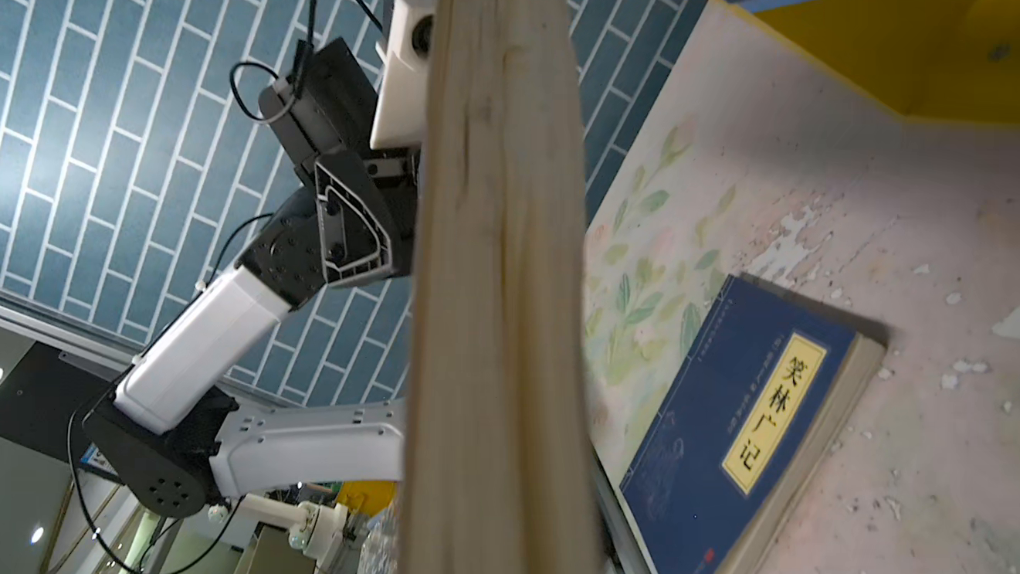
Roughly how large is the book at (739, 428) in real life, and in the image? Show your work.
Real size ≈ 18.8 cm
Opposite edges: (655, 573), (810, 310)
Apparent size = √((810 - 655)² + (573 - 310)²) = 305 px
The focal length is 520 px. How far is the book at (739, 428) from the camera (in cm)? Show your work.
Distance = focal length × real size / apparent size = 520 × 18.8 / 305 = 32.1 cm
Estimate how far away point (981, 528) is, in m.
0.218
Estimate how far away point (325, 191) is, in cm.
24.6
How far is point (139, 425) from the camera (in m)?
0.405
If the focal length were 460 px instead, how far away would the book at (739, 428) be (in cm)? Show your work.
Distance = focal length × real size / apparent size = 460 × 18.8 / 305 = 28.4 cm
